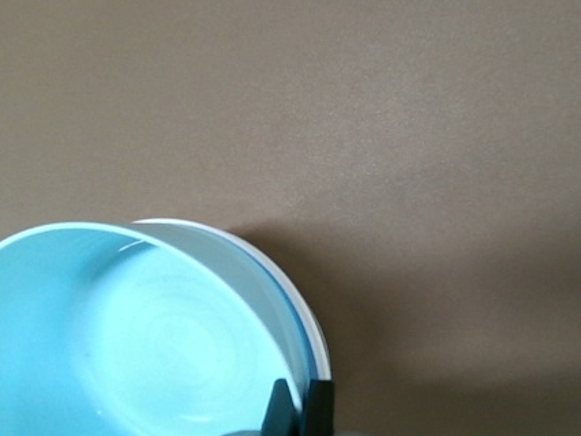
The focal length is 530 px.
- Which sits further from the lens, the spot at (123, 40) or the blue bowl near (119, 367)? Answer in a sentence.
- I think the spot at (123, 40).
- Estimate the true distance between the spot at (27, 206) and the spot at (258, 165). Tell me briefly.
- Straight line: 4.9 inches.
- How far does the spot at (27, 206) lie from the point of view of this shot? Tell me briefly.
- Approximately 10.6 inches.
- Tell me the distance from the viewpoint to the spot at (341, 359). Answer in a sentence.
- I'd say 8.4 inches.
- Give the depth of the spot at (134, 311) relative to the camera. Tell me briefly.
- Looks like 8.0 inches.
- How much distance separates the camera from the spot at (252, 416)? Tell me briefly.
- Close to 7.7 inches.
